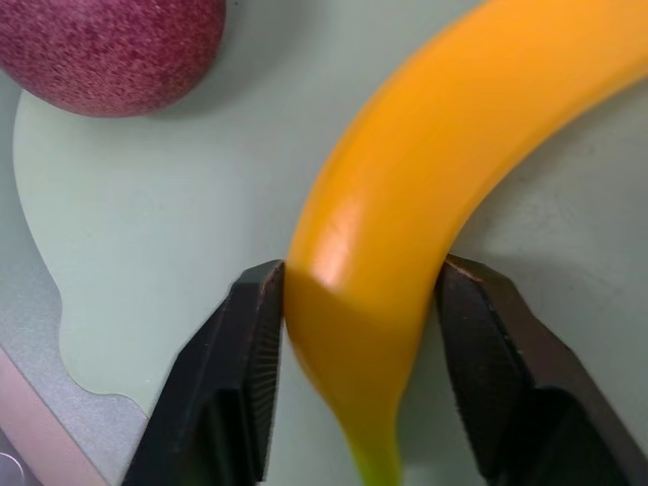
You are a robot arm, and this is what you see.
Is point column 60, row 286 farther from the camera than point column 451, row 320, or is it the other way around?
Of the two, point column 60, row 286 and point column 451, row 320, the farther is point column 60, row 286.
How far is point column 307, row 272 away from point column 320, row 127? Report lengths in inches. A rough figure will do.
As the crow flies, point column 307, row 272 to point column 320, row 127 is 2 inches.
Tell me how far into the scene point column 222, row 212 sits, measured from the camera. Report lengths in inches. A rough figure will do.
From where the picture was taken, point column 222, row 212 is about 5 inches away.
What's the as-the-crow-flies distance from point column 606, row 327 to point column 26, row 80? Report lengths in inches. A rough figure will do.
From point column 606, row 327 to point column 26, row 80 it is 6 inches.
Quick one: point column 307, row 272 nearer the lens than point column 320, row 127?
yes
Kindly provide the distance between point column 451, row 320 and point column 222, row 212. Report lengths in inches. A rough figure will do.
Going straight from point column 451, row 320 to point column 222, row 212 covers 3 inches.
